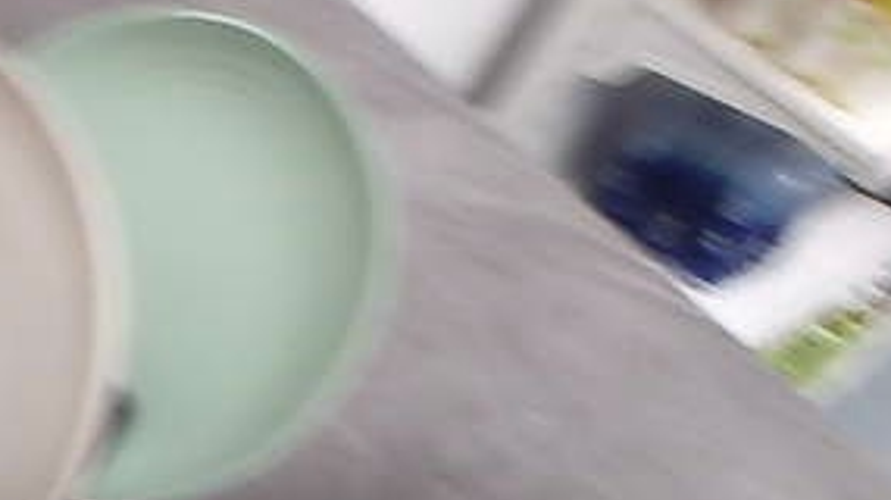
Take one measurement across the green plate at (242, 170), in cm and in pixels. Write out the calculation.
Physical size ~ 18.8 cm
Opposite edges: (201, 15), (250, 472)
Size in pixels = sqrt((250 - 201)**2 + (472 - 15)**2) = 460 px
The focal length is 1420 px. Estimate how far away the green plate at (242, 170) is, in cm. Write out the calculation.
Distance from the camera = focal length * physical size / size in pixels = 1420 * 18.8 / 460 = 58.0 cm
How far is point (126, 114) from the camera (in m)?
0.599
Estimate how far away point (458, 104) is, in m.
1.097
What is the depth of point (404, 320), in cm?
82.1
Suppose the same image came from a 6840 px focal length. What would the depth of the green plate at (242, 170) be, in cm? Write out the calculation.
Distance from the camera = focal length * physical size / size in pixels = 6840 * 18.8 / 460 = 279.5 cm
